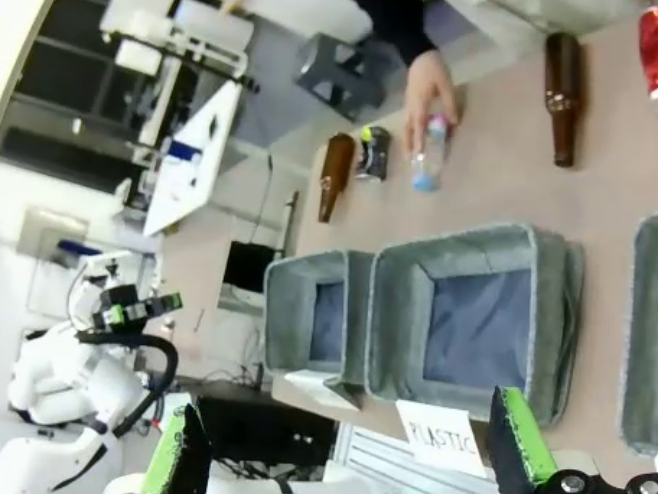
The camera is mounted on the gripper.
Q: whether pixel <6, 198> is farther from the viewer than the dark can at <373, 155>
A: Yes
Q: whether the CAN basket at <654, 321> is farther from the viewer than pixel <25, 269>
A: No
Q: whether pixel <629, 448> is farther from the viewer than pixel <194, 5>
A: No
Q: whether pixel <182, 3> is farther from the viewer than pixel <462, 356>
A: Yes
